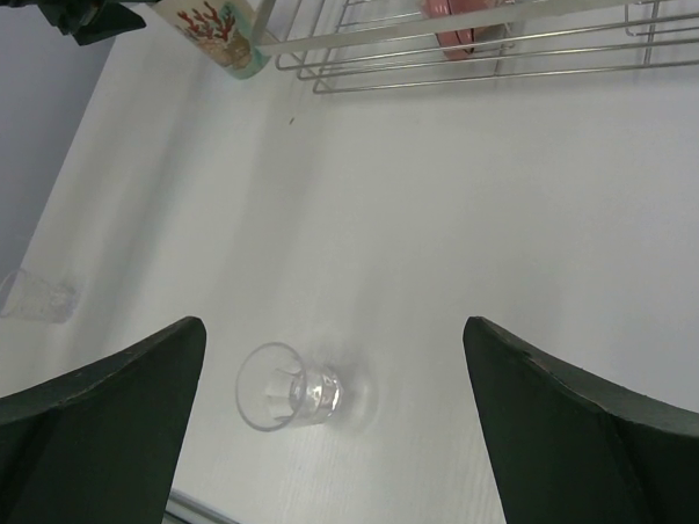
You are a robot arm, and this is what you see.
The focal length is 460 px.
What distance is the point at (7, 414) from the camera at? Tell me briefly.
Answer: Looks like 2.7 inches.
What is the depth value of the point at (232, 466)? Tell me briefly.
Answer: Around 16.1 inches.
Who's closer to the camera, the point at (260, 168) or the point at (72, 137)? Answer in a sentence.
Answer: Pretty sure it's the point at (260, 168).
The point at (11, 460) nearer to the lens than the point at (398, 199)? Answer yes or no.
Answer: yes
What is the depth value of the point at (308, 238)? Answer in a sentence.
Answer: It's 17.9 inches away.
